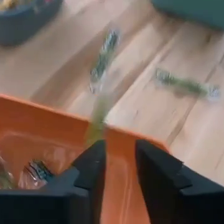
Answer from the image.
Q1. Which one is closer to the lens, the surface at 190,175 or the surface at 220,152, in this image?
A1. The surface at 190,175

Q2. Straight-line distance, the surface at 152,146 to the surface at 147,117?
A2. About 20.7 cm

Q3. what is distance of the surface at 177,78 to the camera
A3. About 33.5 cm

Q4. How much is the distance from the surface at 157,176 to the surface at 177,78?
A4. About 28.5 cm

